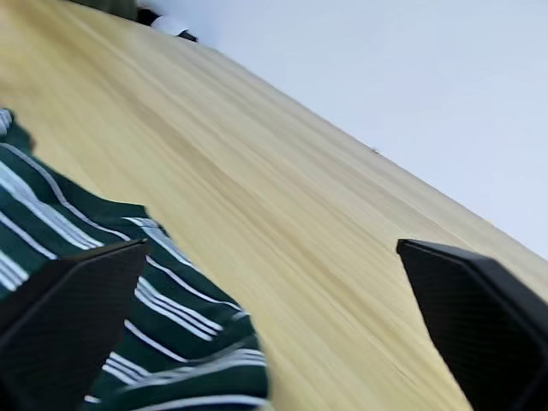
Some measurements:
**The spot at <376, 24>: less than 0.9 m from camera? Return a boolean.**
True

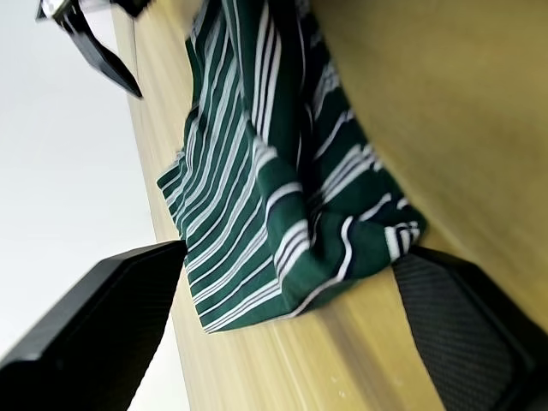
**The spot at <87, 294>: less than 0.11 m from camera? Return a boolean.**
True

